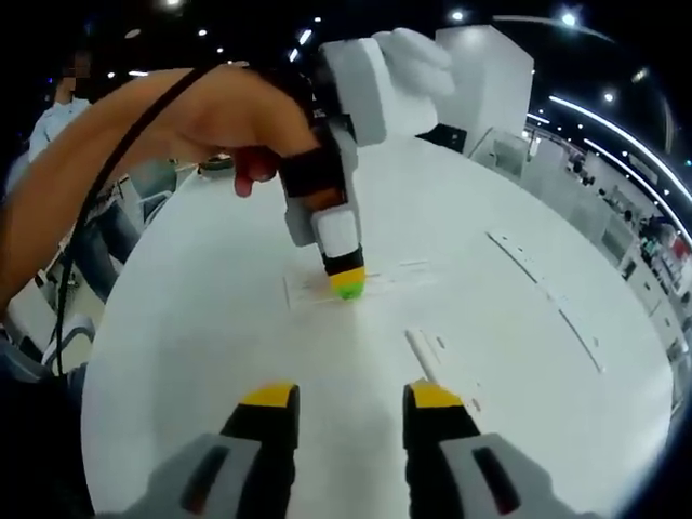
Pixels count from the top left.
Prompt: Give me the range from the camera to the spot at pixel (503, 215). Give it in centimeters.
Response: 40.9 cm

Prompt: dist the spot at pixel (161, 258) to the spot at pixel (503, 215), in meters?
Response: 0.632 m

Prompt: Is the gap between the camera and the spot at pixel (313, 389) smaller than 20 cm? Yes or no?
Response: yes

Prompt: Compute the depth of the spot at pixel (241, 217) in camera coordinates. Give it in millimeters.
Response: 310 mm

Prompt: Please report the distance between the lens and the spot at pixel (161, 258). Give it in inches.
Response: 9.1 in

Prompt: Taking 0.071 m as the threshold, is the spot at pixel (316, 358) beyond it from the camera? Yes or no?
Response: yes

